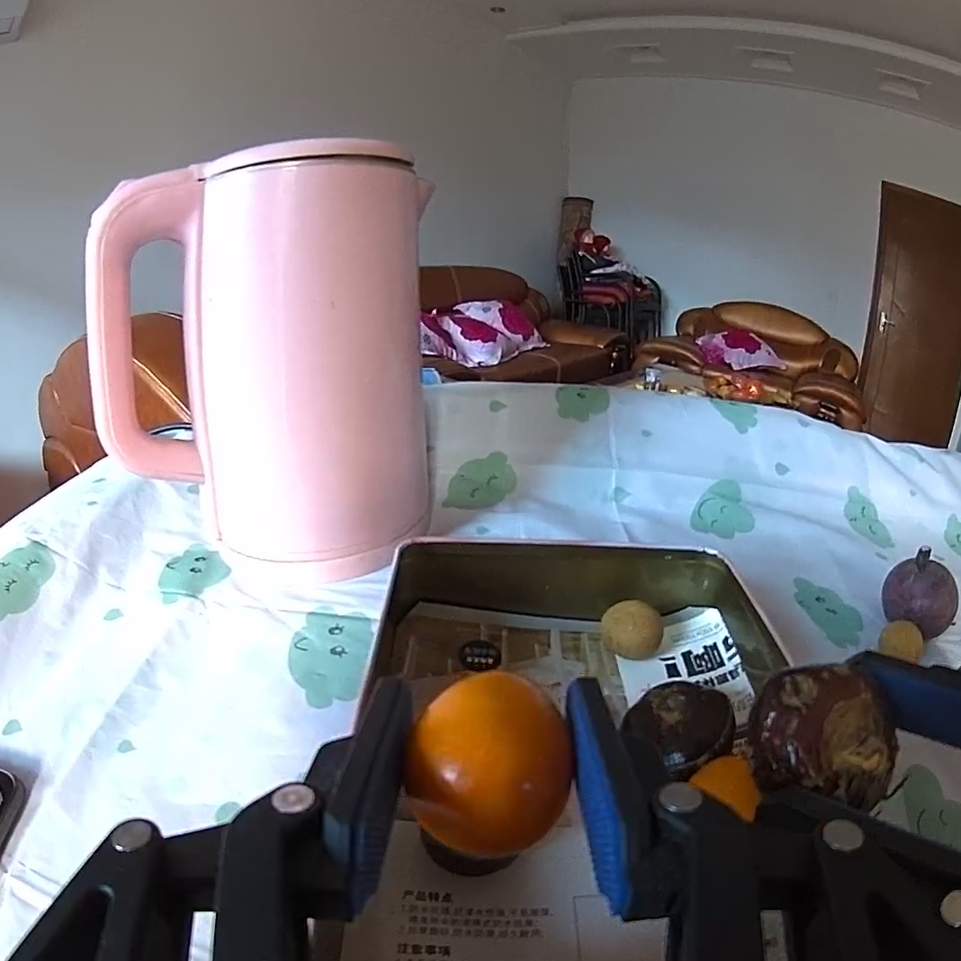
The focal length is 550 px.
How broad is the small yellow ball-like fruit at 632,629? A rough figure will do. Say it as you would aloud. Answer: Three centimetres.
Which one's nearer, the dark round fruit at 679,730 or the tin tray at 564,561? Answer: The dark round fruit.
What's the depth to the table at 81,660? A rough figure will do. Say it as you would aloud. Answer: Twenty-one centimetres.
